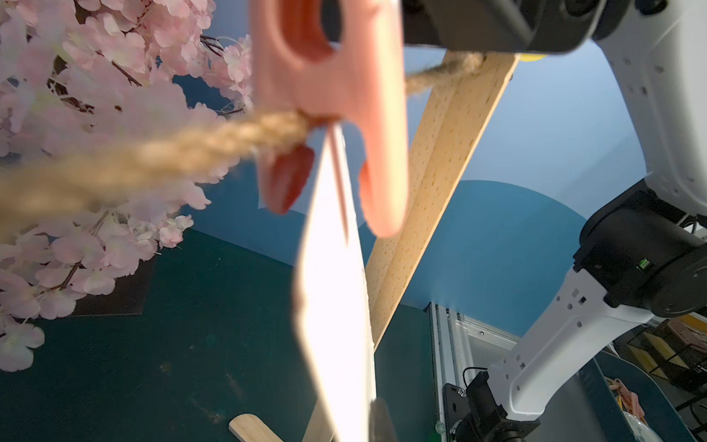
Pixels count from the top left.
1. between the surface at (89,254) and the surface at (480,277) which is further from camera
surface at (480,277)
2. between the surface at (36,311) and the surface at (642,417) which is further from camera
surface at (642,417)
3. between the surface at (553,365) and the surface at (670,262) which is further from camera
surface at (553,365)
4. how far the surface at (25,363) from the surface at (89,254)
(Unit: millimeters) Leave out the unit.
85
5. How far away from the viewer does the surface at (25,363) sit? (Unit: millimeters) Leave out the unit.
229
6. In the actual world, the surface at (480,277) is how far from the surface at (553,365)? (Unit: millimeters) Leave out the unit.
345
